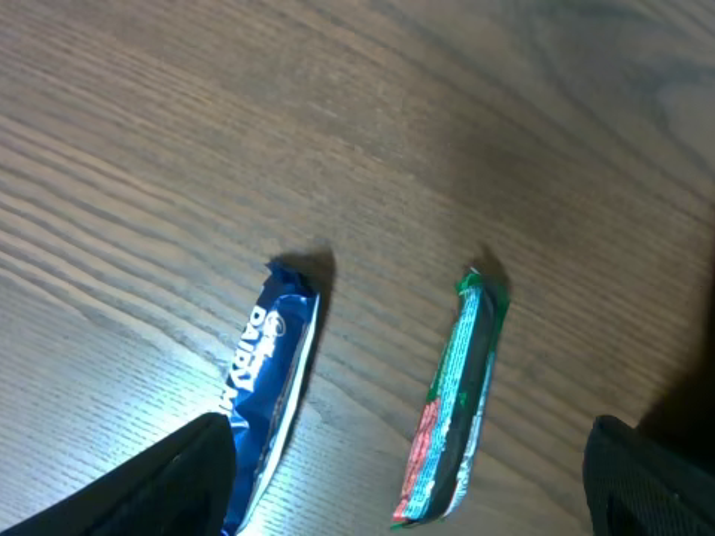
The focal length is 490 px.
**Question:** What's the depth to the spot at pixel column 200, row 155?
**Answer:** ~271 mm

**Question:** If you measured straight from the spot at pixel column 200, row 155 to the spot at pixel column 225, row 305 with a ruler, what would you get?
**Answer:** ~82 mm

**Question:** Any idea how far the spot at pixel column 393, row 346 is from the spot at pixel column 139, row 270?
**Answer:** ~143 mm

**Question:** Distance from the spot at pixel column 33, row 447 to the spot at pixel column 0, row 371?
**Answer:** ~44 mm

